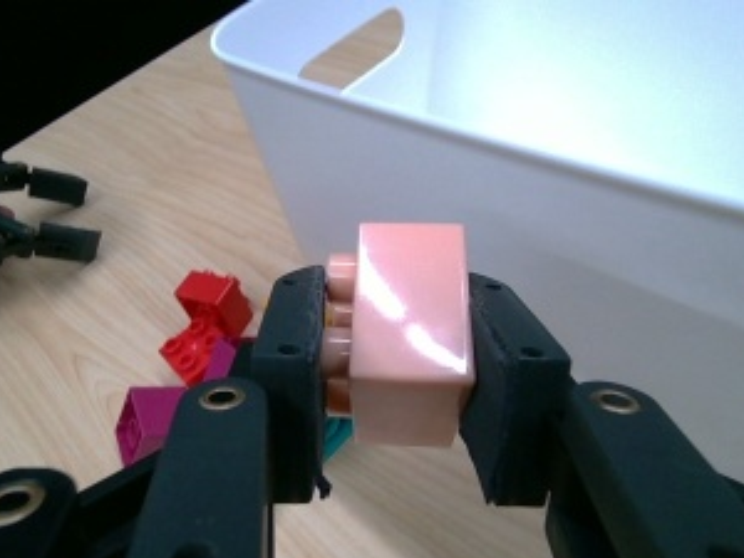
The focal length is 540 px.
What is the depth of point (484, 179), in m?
0.141
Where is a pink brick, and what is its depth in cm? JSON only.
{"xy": [410, 328], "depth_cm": 9.2}
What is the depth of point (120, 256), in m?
0.383
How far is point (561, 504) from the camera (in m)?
0.072
